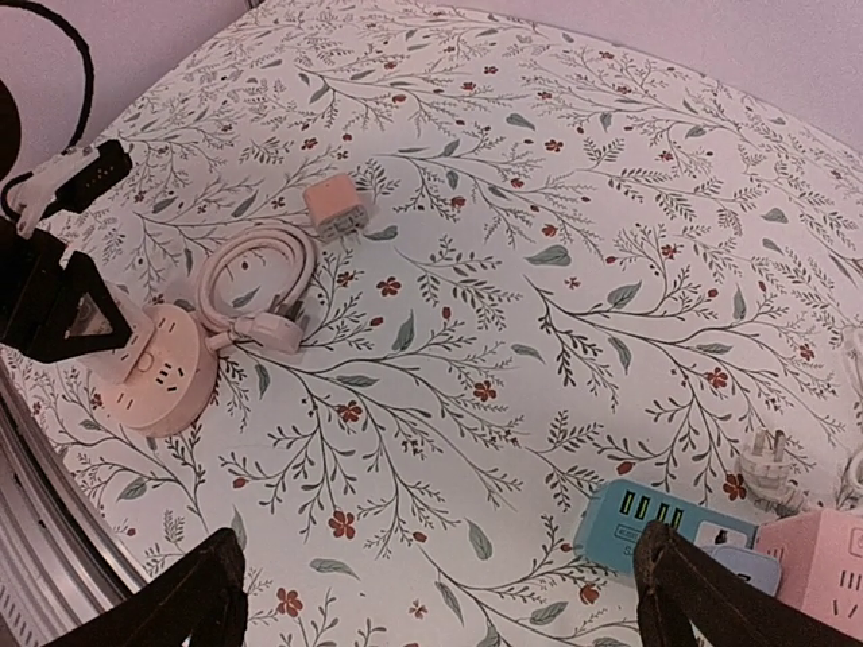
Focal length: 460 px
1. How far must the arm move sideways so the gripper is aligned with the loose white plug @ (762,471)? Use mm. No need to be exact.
195 mm right
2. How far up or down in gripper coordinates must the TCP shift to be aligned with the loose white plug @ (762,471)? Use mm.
85 mm down
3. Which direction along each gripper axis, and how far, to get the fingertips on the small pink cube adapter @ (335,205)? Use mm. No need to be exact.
75 mm left, 24 mm up, 286 mm forward
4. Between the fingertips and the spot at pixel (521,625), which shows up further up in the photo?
the fingertips
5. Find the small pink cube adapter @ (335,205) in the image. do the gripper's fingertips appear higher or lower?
lower
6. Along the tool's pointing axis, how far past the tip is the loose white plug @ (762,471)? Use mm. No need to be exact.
95 mm
